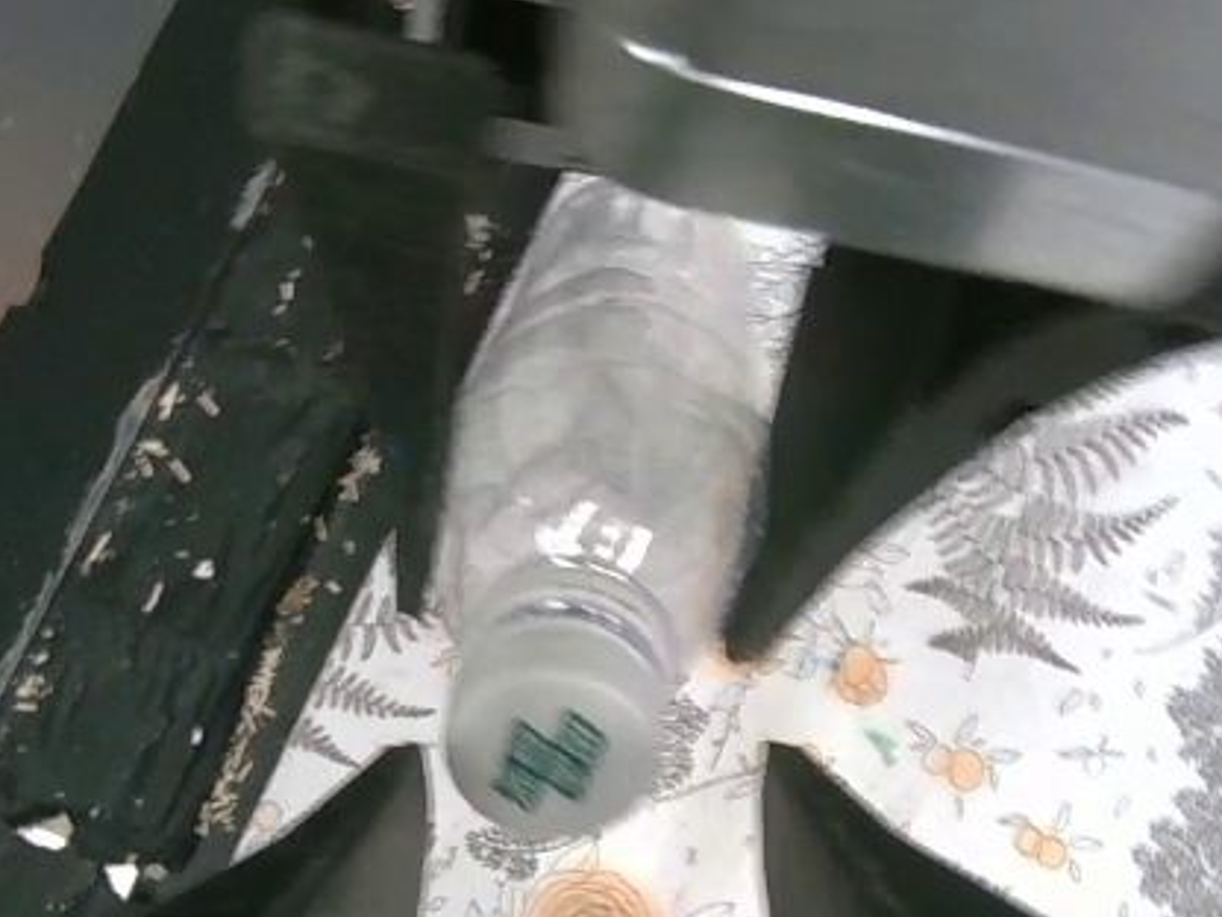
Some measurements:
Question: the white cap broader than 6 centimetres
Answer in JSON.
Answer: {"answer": false}

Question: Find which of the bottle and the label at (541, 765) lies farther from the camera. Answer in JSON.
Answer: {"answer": "bottle"}

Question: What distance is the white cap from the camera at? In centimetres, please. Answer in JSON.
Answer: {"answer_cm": 14.9}

